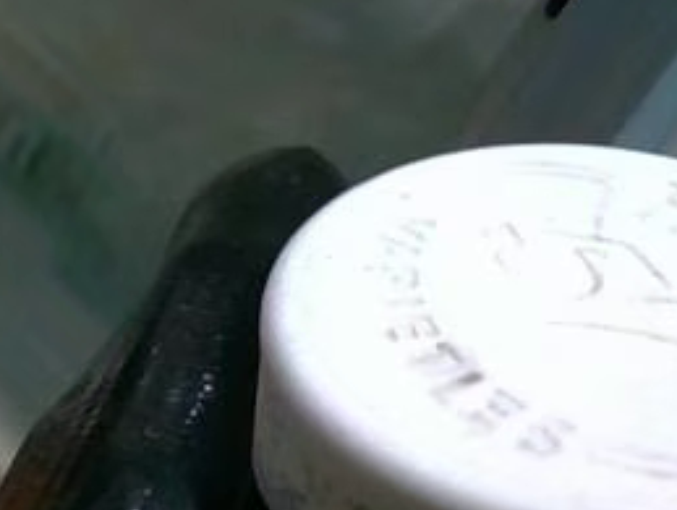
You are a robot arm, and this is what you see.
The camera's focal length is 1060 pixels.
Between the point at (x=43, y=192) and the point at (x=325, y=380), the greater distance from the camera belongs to the point at (x=43, y=192).
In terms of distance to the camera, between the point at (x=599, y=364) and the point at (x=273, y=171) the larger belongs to the point at (x=273, y=171).
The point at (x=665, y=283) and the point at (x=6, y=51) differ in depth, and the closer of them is the point at (x=665, y=283).
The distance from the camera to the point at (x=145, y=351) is 66 millimetres.
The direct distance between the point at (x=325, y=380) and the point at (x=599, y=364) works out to 15 millimetres.
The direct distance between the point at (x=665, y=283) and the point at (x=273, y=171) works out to 33 millimetres.
